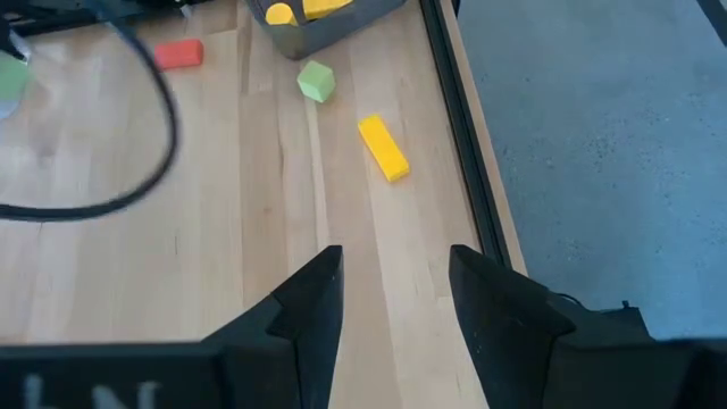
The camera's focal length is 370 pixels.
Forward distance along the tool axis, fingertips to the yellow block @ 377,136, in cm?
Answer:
30.6 cm
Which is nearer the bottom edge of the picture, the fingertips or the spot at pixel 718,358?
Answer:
the spot at pixel 718,358
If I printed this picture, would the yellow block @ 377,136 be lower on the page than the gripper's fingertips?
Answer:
no
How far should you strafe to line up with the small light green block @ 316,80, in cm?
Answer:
6.0 cm to the left
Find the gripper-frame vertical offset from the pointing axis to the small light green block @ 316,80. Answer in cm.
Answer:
3.9 cm up
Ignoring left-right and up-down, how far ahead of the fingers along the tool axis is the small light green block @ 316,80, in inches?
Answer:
13.4 in
